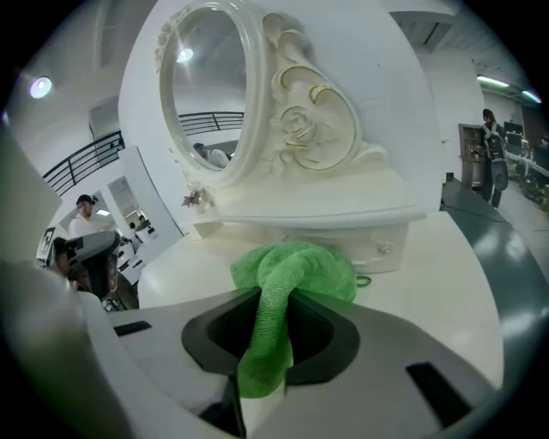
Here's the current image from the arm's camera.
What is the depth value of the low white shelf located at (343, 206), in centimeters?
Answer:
Its depth is about 11.3 cm.
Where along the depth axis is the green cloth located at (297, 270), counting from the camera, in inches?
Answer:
It's roughly 3.9 in from the lens.
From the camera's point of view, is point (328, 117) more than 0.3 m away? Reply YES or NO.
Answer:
NO
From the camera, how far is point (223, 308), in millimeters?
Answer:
65 mm.
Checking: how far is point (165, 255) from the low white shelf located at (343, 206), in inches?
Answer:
Estimated: 28.3 in.
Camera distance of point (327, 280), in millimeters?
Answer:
Depth: 106 mm.
